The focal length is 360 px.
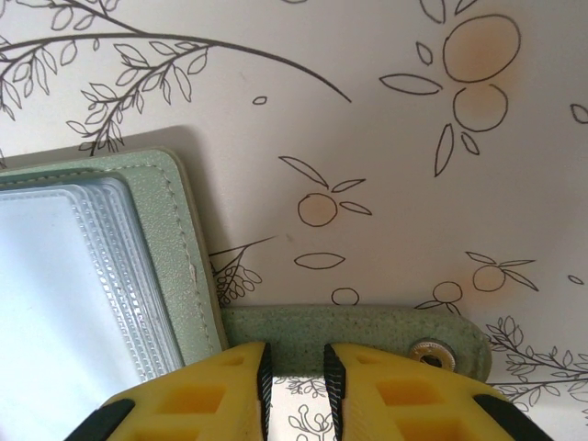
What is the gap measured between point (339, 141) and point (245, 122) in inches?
0.78

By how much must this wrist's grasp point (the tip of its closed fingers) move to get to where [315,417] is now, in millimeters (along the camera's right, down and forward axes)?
(4, 20, 8)

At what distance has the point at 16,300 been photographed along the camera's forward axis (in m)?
0.096

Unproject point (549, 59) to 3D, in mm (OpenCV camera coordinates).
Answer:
(44, -28, 62)

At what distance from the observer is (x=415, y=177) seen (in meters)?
0.073

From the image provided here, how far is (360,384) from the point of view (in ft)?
0.220

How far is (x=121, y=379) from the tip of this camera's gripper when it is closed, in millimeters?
52

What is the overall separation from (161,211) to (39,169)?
0.105 feet

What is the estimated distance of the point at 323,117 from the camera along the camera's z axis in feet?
0.235

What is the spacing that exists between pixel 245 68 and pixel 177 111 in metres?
0.018

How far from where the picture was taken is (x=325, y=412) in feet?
0.328

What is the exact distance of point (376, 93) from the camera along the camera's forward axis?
6.8cm

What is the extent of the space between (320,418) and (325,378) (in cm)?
1.8

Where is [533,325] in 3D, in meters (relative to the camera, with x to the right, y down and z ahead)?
(0.054, 0.024, 0.080)

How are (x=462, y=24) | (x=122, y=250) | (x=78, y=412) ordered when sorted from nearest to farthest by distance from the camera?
1. (x=462, y=24)
2. (x=122, y=250)
3. (x=78, y=412)

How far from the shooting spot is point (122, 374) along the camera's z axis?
9.9 cm

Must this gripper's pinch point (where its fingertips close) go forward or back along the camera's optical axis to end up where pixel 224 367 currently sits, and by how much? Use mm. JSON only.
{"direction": "back", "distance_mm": 18}

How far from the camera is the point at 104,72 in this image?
0.076m

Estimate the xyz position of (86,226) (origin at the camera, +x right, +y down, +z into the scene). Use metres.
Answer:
(-0.049, 0.001, 0.083)

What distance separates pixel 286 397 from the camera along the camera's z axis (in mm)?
100

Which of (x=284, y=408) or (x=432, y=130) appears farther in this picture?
(x=284, y=408)

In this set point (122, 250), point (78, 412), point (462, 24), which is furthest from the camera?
point (78, 412)

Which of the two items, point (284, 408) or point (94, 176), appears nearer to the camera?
point (94, 176)

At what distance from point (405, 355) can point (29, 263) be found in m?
0.096

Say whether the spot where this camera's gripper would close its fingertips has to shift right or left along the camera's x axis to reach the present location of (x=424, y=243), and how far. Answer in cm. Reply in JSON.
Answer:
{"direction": "right", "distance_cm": 2.6}

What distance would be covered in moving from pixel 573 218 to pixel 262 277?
6.7 centimetres

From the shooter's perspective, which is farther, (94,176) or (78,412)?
(78,412)
